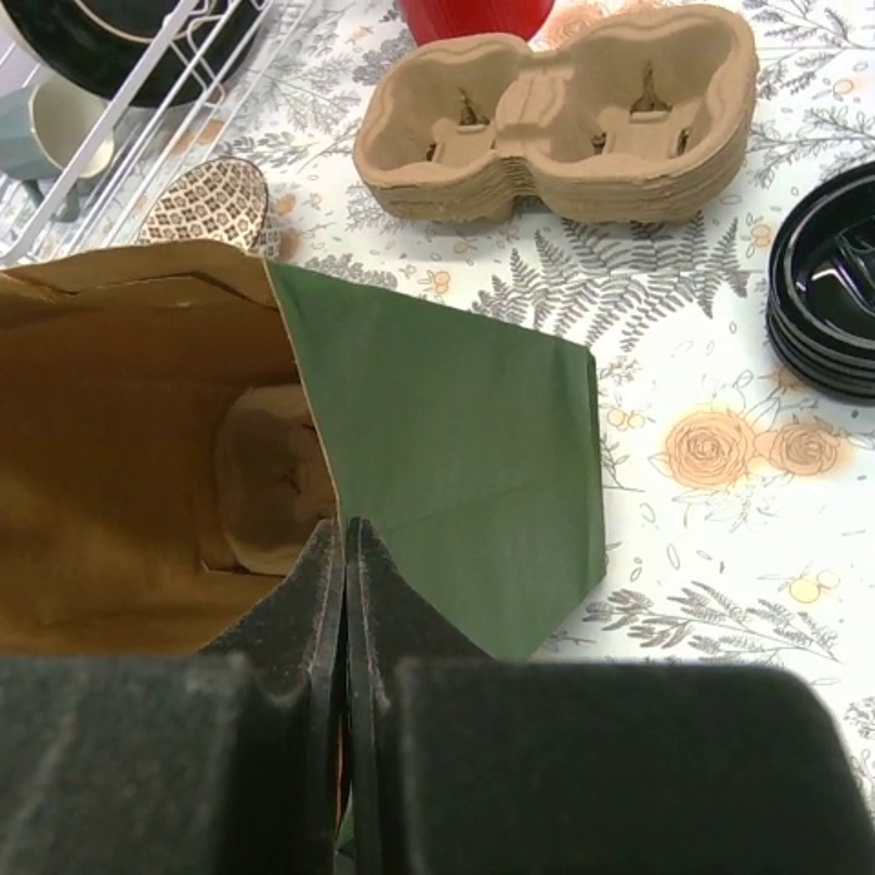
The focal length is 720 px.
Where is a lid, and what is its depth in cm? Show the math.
Location: (854, 254)
Edges: (852, 170), (852, 398)
Apparent span = 398 - 170 = 228 px
Actual span ~ 9.5 cm
Depth = focal length * actual span / apparent span = 720 * 9.5 / 228 = 30.0 cm
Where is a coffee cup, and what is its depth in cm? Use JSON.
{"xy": [31, 132], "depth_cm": 59.0}
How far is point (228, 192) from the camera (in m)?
0.532
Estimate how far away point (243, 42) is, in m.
0.626
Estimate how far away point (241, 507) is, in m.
0.352
